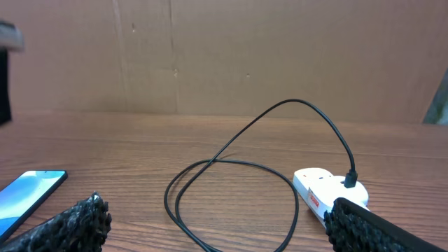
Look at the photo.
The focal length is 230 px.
For avoiding the phone near column 30, row 189, which lateral direction is correct for the gripper?
Answer: Right
In image coordinates, is the black plug near column 352, row 175 located right or left of the phone near column 30, row 189?
Answer: Right
